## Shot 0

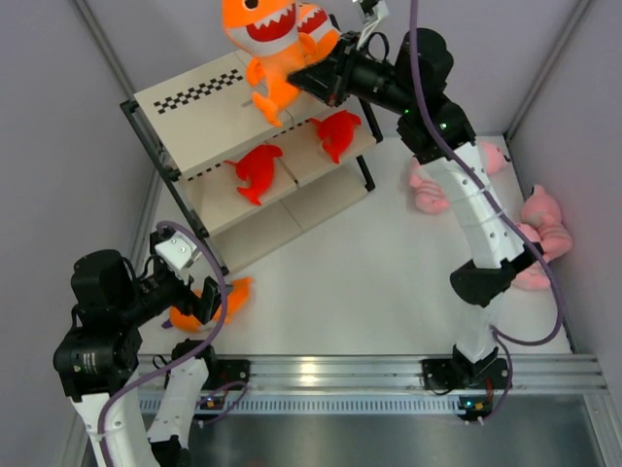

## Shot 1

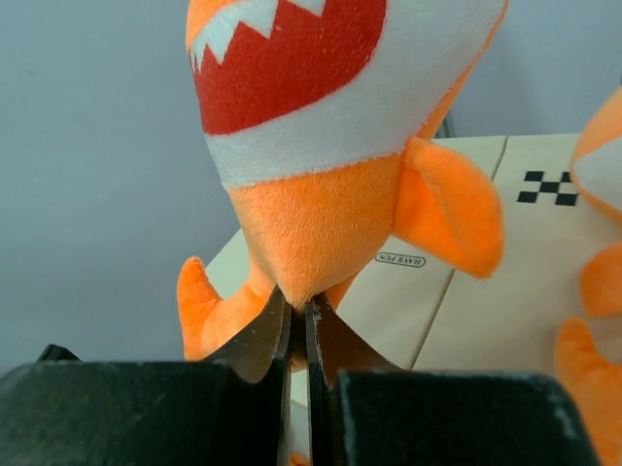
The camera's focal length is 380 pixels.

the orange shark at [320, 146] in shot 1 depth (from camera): 4 inches.
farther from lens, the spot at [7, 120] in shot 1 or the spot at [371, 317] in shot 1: The spot at [7, 120] in shot 1.
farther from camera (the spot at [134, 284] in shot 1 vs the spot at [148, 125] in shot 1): The spot at [134, 284] in shot 1.
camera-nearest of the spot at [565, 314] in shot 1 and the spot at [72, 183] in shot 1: The spot at [565, 314] in shot 1.
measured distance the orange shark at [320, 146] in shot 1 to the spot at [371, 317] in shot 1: 7 inches.
